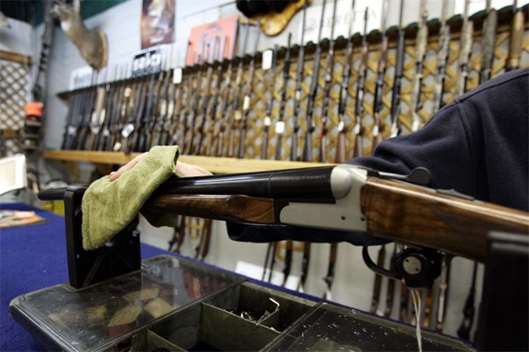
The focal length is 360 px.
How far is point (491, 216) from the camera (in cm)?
43.9
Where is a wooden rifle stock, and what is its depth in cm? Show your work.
Position in the image: (435, 218)
Edge pixels: (363, 205), (526, 232)
Size in the image = √((526 - 363)² + (232 - 205)²) = 165 px
Actual size ≈ 21.9 cm
Distance from the camera = focal length × actual size / size in the image = 360 × 21.9 / 165 = 47.8 cm
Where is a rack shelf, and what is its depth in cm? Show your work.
Position in the image: (190, 159)
Edge pixels: (43, 155), (329, 164)
Size in the image = √((329 - 43)² + (164 - 155)²) = 286 px
Actual size ≈ 176.3 cm
Distance from the camera = focal length × actual size / size in the image = 360 × 176.3 / 286 = 221.9 cm
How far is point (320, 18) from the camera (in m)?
2.057
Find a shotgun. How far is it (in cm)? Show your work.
Position in the image: (344, 206)
Edge pixels: (160, 188), (526, 224)
Size in the image = √((526 - 160)² + (224 - 188)²) = 368 px
Actual size ≈ 53.7 cm
Distance from the camera = focal length × actual size / size in the image = 360 × 53.7 / 368 = 52.5 cm
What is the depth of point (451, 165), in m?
0.771
